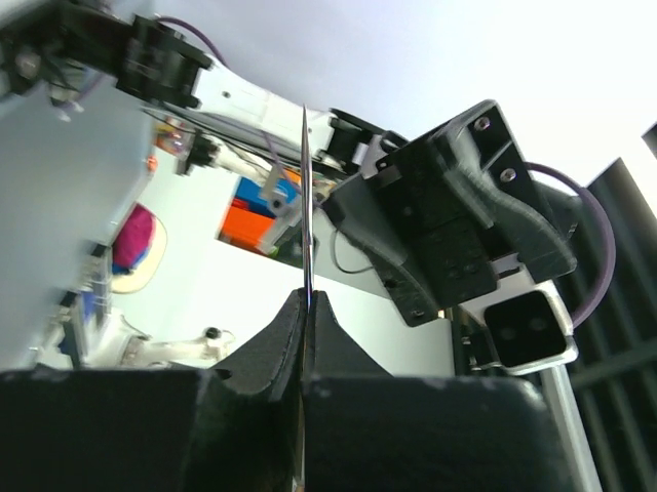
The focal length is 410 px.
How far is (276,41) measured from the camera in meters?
0.724

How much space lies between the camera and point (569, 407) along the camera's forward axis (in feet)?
2.091

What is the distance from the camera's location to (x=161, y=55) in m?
0.424

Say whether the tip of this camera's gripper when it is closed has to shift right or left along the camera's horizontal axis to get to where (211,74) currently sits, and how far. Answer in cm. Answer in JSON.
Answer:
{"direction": "left", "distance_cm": 12.4}

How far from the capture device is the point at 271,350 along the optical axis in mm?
88

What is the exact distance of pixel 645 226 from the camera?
1.788 meters

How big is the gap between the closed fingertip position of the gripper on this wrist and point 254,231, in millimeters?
2761

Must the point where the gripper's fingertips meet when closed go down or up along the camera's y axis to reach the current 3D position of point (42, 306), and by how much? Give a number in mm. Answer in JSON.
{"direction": "down", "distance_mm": 75}

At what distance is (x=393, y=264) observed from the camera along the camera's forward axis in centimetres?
21.1

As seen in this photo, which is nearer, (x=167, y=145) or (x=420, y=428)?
(x=420, y=428)

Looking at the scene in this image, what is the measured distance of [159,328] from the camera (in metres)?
2.120

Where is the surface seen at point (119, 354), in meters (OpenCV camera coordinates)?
(-0.497, 0.249, 0.963)

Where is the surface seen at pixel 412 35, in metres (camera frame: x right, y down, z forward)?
(0.150, -0.376, 0.699)

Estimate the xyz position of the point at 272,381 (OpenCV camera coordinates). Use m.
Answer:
(-0.009, 0.022, 0.067)

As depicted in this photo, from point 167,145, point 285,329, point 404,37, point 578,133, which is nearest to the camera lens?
point 285,329

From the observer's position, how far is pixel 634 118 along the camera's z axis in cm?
77.0

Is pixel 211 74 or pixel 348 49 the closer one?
pixel 211 74

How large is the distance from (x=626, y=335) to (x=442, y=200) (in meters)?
2.105

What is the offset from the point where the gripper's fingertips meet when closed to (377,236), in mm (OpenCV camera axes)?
(28, -24, 38)

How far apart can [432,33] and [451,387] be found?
0.787 m

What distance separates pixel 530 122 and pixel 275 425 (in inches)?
35.06

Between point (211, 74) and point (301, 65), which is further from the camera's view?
point (301, 65)

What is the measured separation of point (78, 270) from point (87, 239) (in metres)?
0.063

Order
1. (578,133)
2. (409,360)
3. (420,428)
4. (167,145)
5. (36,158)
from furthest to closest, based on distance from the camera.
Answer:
(409,360) → (167,145) → (578,133) → (36,158) → (420,428)

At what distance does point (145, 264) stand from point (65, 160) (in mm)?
1009

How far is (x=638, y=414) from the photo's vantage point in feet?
5.817

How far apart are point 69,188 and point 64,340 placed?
38.9 cm
